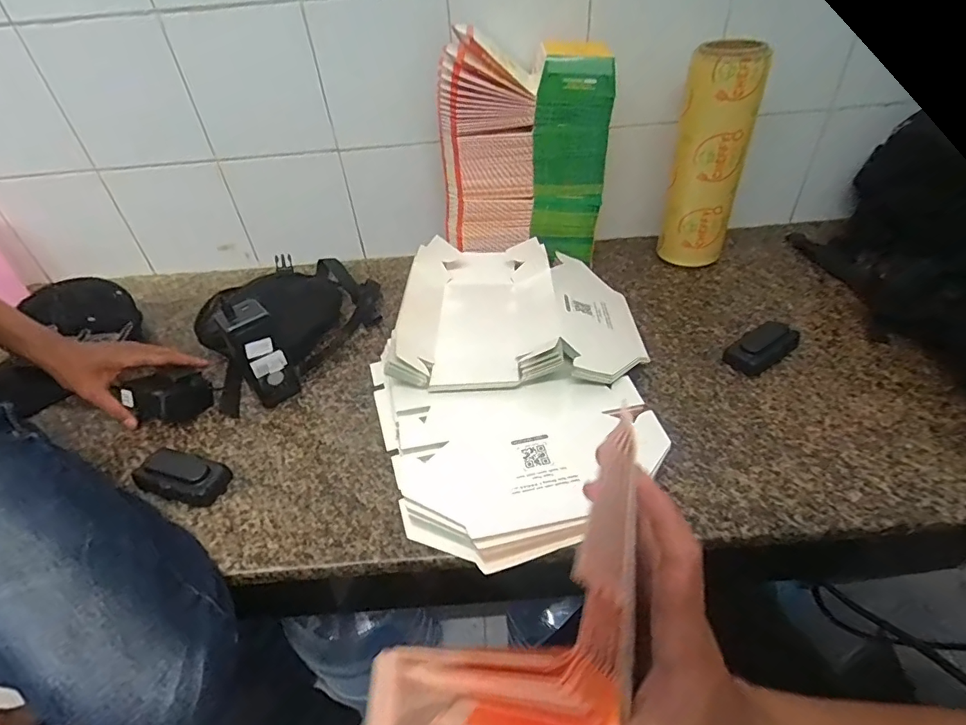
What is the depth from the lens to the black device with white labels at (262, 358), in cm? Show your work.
Opposite edges: (237, 302), (237, 417)
Actual span across the line of sight ≈ 14.6 cm
Apparent span = 417 - 302 = 115 px
Focal length ≈ 490 px
Depth = focal length * actual span / apparent span = 490 * 14.6 / 115 = 62.2 cm
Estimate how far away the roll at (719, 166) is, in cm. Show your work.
Opposite edges: (737, 38), (677, 265)
Actual span across the line of sight ≈ 36.8 cm
Apparent span = sqrt((737 - 677)^2 + (265 - 38)^2) = 235 px
Depth = focal length * actual span / apparent span = 490 * 36.8 / 235 = 76.7 cm
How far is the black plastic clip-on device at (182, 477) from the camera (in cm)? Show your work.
Opposite edges: (139, 465), (226, 490)
Actual span across the line of sight ≈ 10.4 cm
Apparent span = sqrt((226 - 139)^2 + (490 - 465)^2) = 91 px
Depth = focal length * actual span / apparent span = 490 * 10.4 / 91 = 56.0 cm
